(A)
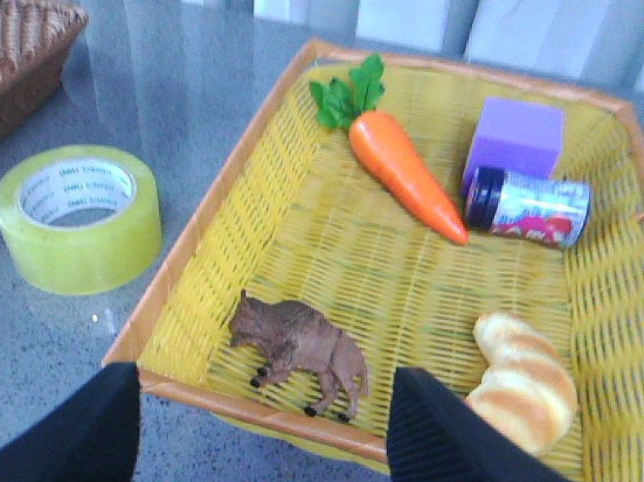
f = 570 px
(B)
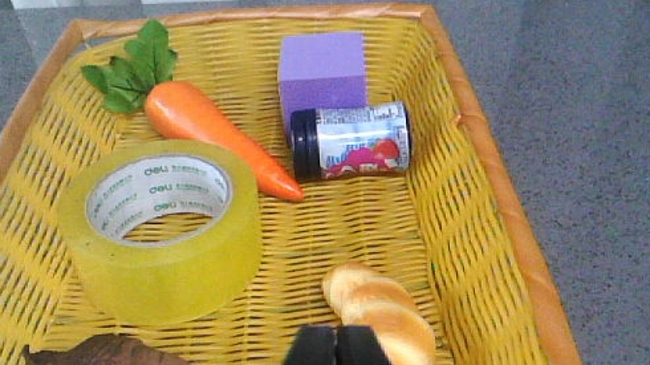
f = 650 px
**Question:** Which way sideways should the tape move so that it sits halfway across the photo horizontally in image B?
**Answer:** right

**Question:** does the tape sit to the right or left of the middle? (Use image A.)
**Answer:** left

